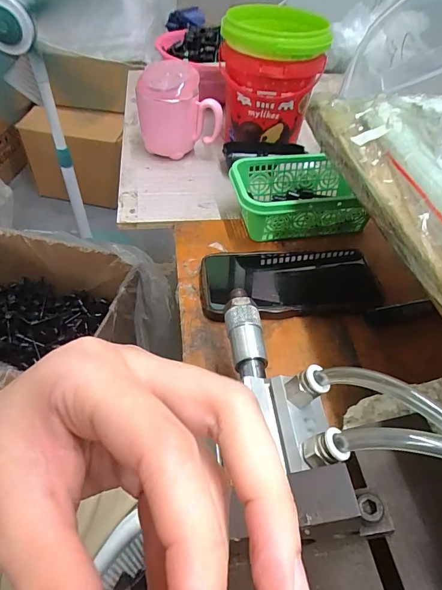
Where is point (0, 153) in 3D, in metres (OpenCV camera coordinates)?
(-0.932, -0.599, 1.617)

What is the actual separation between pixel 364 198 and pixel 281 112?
0.286 m

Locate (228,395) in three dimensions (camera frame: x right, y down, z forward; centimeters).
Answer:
(0.2, 2.9, 10.9)

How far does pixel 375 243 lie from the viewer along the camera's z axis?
0.419 meters

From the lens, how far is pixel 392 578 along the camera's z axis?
179mm

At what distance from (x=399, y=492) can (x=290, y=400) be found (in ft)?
0.270

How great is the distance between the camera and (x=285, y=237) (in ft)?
1.368

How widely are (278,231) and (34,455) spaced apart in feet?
1.112

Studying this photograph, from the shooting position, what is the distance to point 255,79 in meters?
0.454

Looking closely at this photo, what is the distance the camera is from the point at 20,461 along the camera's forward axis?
0.349ft

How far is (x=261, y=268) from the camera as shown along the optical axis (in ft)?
1.414

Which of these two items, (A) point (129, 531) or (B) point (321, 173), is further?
(B) point (321, 173)

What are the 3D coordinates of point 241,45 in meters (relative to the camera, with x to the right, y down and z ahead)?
(0.025, -0.293, 0.447)

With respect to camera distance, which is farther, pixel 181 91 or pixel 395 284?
pixel 181 91

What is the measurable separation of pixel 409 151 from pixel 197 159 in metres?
0.340

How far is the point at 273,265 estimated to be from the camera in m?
0.430

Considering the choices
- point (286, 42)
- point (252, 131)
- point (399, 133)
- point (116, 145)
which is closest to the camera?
point (399, 133)

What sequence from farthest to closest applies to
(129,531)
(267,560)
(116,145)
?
(116,145), (129,531), (267,560)

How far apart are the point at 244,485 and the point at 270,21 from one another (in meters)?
0.570

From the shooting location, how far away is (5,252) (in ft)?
2.794

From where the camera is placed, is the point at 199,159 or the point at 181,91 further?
the point at 199,159

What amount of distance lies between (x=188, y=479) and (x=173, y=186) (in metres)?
0.438

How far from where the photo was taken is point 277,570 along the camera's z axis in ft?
0.276
